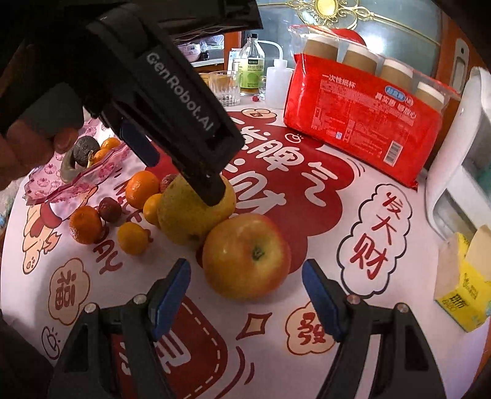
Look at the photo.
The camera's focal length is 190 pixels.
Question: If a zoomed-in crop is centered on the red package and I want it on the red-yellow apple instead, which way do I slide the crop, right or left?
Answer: left

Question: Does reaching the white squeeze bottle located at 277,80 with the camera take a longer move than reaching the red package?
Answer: yes

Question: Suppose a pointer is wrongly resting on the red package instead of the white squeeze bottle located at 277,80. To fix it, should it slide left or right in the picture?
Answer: left

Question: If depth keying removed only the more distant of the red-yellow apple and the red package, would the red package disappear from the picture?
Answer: yes

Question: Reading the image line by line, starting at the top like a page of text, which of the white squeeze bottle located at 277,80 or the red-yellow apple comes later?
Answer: the red-yellow apple

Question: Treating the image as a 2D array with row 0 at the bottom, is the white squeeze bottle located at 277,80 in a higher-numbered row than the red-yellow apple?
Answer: yes

